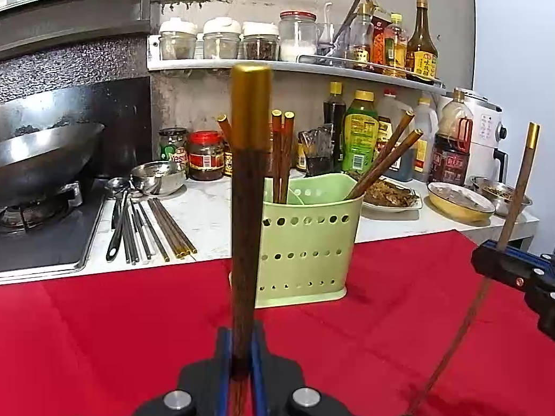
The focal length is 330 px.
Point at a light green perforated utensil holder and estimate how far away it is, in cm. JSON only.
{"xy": [309, 250], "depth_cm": 34.7}
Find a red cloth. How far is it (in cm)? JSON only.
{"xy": [77, 367], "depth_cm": 28.5}
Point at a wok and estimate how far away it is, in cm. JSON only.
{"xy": [24, 165], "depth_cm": 41.0}
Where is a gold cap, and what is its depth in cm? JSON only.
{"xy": [251, 111], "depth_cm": 5.4}
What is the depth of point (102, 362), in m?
0.294
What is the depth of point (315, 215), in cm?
32.5
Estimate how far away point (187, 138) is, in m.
0.752
